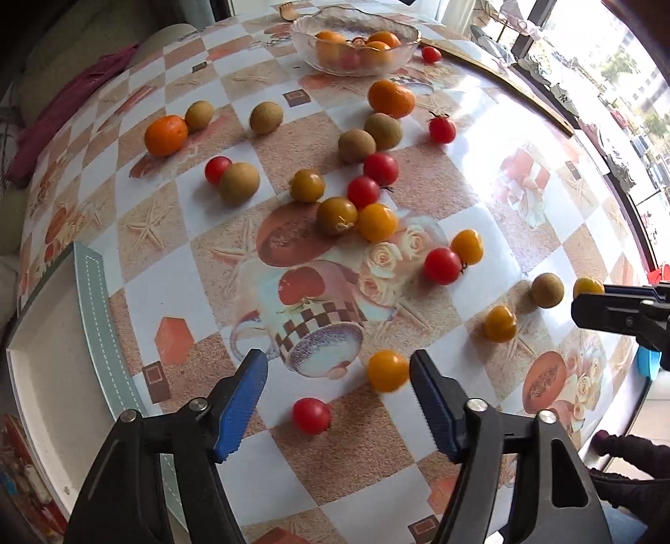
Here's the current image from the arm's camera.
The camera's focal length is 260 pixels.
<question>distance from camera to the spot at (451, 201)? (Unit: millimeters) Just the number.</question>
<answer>160</answer>
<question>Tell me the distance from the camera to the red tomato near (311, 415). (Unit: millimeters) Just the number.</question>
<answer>115</answer>
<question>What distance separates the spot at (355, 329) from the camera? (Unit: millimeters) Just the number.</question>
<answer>140</answer>
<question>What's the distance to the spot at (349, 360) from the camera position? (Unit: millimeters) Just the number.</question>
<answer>137</answer>
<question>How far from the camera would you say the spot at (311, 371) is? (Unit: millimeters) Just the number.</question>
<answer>135</answer>
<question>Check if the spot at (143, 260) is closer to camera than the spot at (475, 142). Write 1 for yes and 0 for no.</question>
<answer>1</answer>
